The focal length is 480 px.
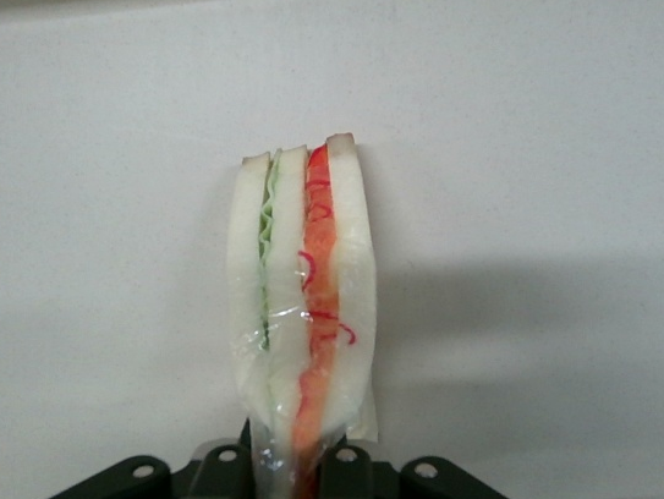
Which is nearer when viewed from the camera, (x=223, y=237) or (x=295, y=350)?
(x=295, y=350)

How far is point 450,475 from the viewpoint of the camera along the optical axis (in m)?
0.106

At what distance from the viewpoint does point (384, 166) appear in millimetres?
206

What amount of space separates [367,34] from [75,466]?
0.790ft

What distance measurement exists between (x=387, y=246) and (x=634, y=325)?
117 millimetres

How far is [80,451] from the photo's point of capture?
22.5cm

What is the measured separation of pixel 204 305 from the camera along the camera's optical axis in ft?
0.706

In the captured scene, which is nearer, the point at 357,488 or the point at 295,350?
the point at 357,488

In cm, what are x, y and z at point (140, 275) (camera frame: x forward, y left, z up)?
(21.5, 8.7, -1.2)

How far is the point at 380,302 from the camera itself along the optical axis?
0.213m

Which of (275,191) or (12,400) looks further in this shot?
(12,400)

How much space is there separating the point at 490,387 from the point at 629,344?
0.065 meters

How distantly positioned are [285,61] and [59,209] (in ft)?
0.392

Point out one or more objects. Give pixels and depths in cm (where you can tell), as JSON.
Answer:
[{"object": "tray", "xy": [554, 152]}, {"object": "sandwich", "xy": [305, 299], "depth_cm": 13.2}]

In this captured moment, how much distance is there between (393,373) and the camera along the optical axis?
216mm

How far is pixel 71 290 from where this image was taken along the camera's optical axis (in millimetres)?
216

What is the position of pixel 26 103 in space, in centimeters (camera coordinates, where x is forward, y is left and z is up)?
(20.8, 13.2, 6.3)

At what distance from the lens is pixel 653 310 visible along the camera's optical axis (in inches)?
8.22
